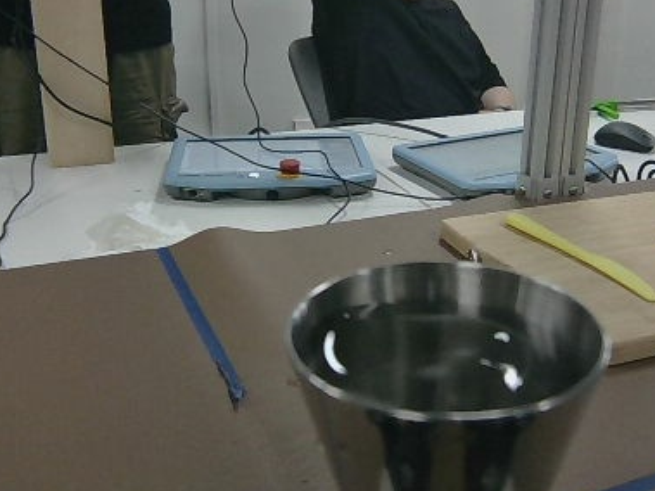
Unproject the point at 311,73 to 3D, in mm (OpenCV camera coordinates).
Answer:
(-37, -410, 1896)

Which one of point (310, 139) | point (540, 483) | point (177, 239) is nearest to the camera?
point (540, 483)

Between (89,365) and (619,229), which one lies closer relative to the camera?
(89,365)

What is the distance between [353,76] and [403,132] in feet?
1.727

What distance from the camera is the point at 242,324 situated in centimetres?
57.7

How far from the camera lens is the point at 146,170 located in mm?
1238

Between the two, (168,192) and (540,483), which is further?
(168,192)

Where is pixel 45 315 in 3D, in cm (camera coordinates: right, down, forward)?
(-20.1, 4.9, 59.4)

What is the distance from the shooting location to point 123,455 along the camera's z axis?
44.7 cm

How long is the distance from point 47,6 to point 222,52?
1457 millimetres

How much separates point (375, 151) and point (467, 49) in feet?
2.436

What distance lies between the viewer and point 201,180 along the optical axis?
1110 mm

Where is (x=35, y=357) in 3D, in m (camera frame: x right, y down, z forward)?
(-0.189, 0.072, 0.542)

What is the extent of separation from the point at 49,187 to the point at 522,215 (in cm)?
72.9

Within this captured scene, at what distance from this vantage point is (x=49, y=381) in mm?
514

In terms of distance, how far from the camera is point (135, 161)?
50.18 inches

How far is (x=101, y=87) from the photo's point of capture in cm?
122.6

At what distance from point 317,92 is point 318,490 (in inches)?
61.55

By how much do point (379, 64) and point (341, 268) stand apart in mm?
1302

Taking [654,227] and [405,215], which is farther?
[405,215]

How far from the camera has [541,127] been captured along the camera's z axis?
77.5cm

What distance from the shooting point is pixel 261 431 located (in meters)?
0.464

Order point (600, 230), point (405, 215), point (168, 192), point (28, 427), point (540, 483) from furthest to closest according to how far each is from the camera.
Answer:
point (168, 192), point (405, 215), point (600, 230), point (28, 427), point (540, 483)
